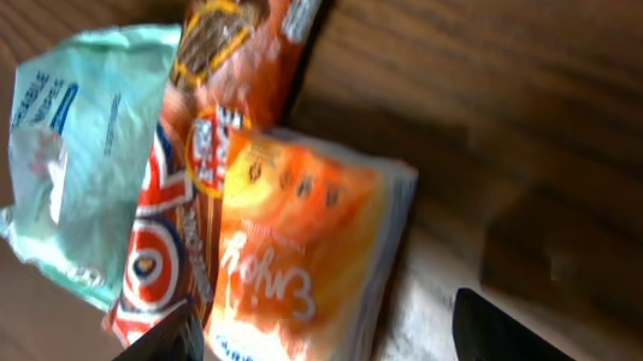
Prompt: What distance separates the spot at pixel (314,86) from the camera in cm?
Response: 12.5 cm

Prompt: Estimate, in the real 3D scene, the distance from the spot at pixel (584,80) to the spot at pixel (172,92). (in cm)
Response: 10.5 cm

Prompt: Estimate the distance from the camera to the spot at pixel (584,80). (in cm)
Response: 8.8 cm

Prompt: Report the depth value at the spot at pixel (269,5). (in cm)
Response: 10.6 cm

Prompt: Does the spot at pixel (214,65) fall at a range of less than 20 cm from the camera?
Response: yep

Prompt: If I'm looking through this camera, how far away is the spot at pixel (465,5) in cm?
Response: 10.0 cm

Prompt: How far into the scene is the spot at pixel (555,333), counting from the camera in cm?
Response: 9.6 cm

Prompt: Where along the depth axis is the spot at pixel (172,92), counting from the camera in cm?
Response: 11.3 cm

